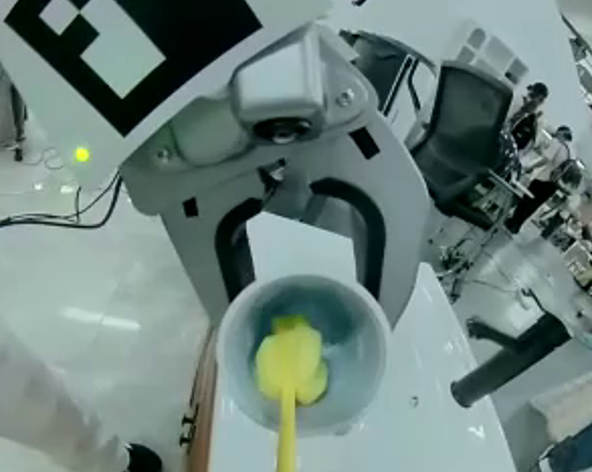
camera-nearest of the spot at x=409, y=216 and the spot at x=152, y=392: The spot at x=409, y=216
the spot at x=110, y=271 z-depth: 51.2 inches
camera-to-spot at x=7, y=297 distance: 39.9 inches
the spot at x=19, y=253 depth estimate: 48.2 inches
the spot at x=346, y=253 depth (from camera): 22.2 inches
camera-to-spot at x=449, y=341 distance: 18.0 inches
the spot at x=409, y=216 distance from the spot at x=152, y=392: 43.3 inches
